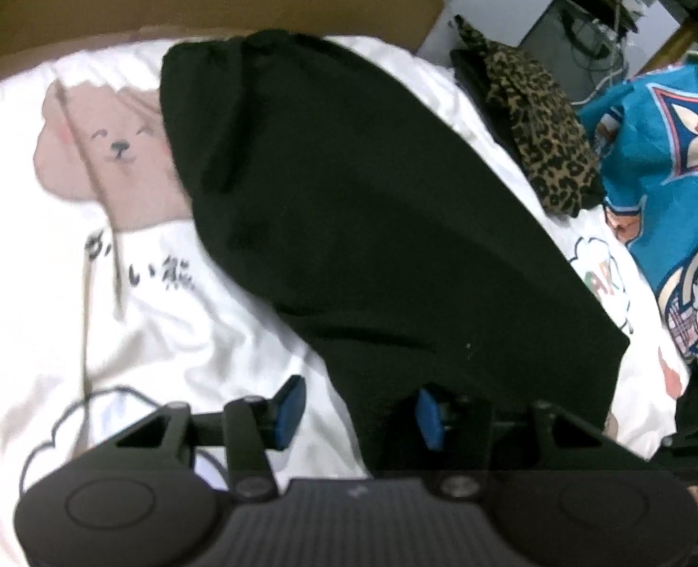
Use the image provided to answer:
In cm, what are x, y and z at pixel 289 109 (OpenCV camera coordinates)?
(-4.4, -12.7, 23.3)

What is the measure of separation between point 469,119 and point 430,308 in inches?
11.97

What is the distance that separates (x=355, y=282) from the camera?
0.644 feet

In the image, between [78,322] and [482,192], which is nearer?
[78,322]

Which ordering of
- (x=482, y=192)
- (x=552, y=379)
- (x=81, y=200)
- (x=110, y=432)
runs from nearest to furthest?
(x=110, y=432) → (x=81, y=200) → (x=552, y=379) → (x=482, y=192)

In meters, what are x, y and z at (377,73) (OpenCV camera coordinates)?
(0.026, -0.197, 0.288)

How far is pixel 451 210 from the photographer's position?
0.241 metres

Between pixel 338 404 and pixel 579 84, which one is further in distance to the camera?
pixel 579 84

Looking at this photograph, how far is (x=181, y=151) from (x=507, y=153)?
340mm

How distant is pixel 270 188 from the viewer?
20.5cm

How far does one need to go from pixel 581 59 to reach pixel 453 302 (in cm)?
81.1

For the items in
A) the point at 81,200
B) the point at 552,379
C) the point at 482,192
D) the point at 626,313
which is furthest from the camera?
the point at 626,313

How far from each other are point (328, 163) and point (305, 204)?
0.038 m

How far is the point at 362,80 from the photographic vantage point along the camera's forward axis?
279mm

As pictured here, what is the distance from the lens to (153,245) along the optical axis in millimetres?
182

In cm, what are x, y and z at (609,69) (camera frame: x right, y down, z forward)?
(63.2, -53.9, 56.8)

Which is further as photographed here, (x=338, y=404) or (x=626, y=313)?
(x=626, y=313)

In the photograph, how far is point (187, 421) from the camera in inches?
3.23

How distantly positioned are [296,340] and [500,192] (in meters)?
0.221

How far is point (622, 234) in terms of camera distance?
0.444m

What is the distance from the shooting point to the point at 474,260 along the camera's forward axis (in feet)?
0.721

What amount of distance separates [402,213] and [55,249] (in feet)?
0.724

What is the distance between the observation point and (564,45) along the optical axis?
1.804 feet
